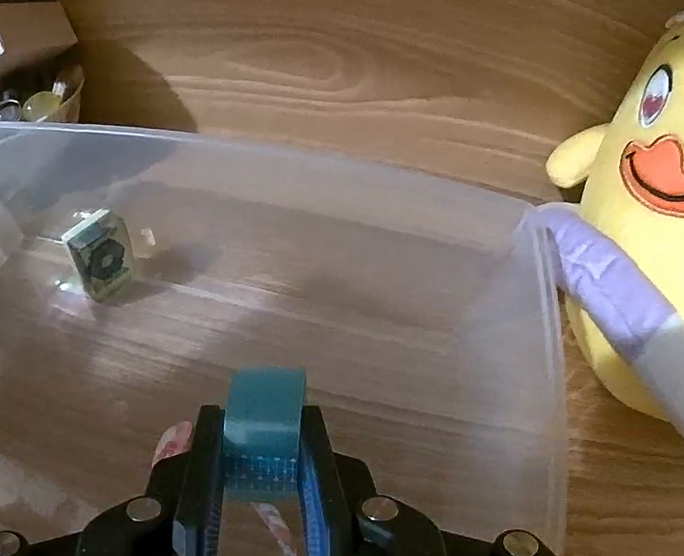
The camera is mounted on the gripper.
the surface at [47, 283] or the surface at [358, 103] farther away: surface at [358, 103]
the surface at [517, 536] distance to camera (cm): 7
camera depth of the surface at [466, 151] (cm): 27
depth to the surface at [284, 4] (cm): 22
